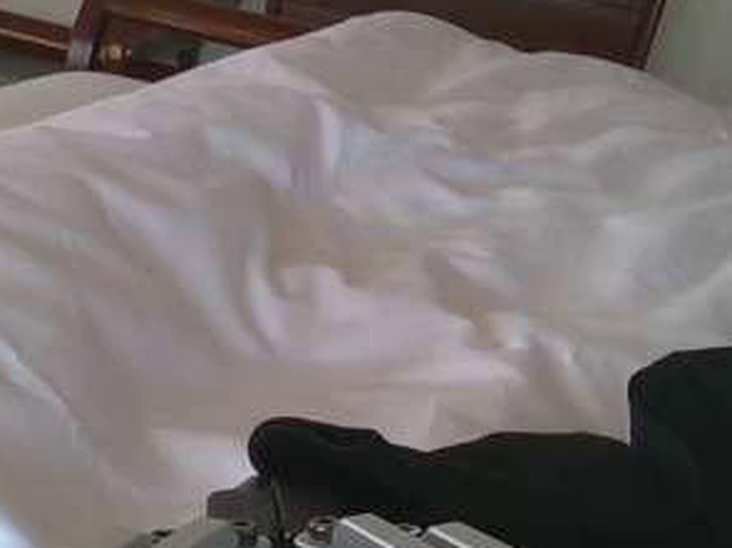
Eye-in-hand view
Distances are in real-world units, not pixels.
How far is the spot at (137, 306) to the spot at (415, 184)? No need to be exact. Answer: 0.32 meters.
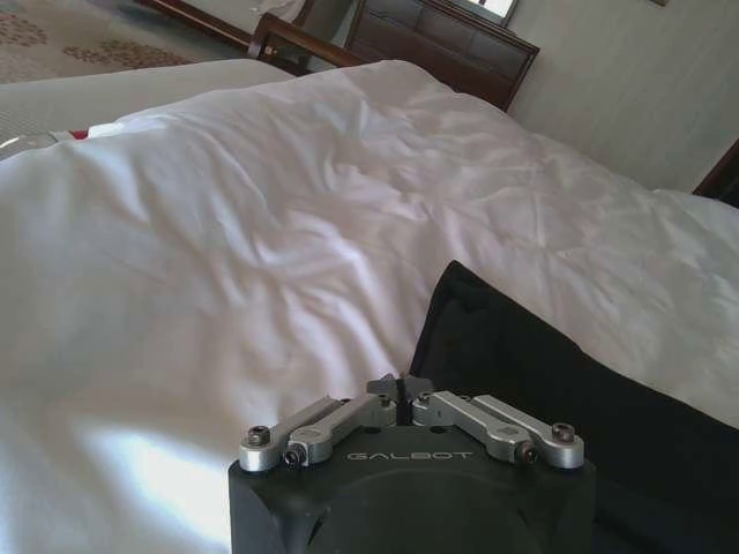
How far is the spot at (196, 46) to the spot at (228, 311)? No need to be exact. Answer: 3.32 meters.
